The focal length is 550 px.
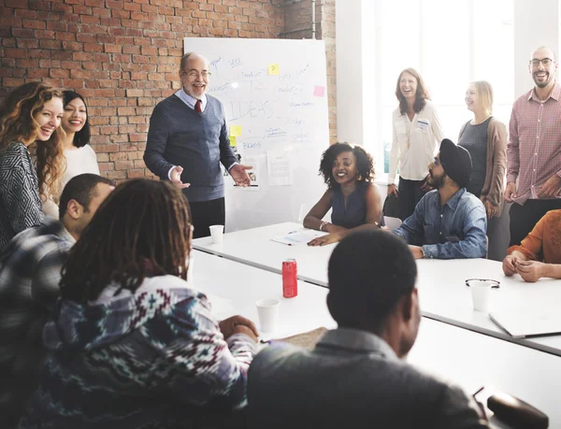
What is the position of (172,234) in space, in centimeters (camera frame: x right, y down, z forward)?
(-24, 4, 124)

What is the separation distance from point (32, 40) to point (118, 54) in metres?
0.70

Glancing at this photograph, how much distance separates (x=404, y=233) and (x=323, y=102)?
243 centimetres

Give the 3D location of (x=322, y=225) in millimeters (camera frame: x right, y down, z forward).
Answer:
(267, 72, 3551)

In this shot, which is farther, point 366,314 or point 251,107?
point 251,107

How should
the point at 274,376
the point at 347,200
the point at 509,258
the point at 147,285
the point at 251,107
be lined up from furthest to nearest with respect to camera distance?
the point at 251,107 → the point at 347,200 → the point at 509,258 → the point at 147,285 → the point at 274,376

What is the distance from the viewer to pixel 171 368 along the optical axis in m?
1.14

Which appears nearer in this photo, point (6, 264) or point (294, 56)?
point (6, 264)

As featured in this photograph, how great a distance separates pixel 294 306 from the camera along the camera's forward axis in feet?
6.96

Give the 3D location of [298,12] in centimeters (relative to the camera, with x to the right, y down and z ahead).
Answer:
(19, -213, 584)

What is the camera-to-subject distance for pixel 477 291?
196 cm

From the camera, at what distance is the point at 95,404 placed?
3.82 ft

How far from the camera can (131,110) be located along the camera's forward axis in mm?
4949

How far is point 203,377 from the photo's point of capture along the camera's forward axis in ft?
3.88

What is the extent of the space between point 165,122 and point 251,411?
3144 mm

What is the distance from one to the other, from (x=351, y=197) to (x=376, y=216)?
0.21 metres

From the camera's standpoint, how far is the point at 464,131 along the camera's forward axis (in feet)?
14.3

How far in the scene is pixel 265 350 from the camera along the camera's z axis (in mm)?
1064

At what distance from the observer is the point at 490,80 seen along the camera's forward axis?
4.84 metres

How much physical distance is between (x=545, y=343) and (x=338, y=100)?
4.60 meters

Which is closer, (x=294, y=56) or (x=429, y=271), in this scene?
(x=429, y=271)

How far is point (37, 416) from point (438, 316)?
1314 millimetres

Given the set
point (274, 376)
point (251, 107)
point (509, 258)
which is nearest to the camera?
point (274, 376)
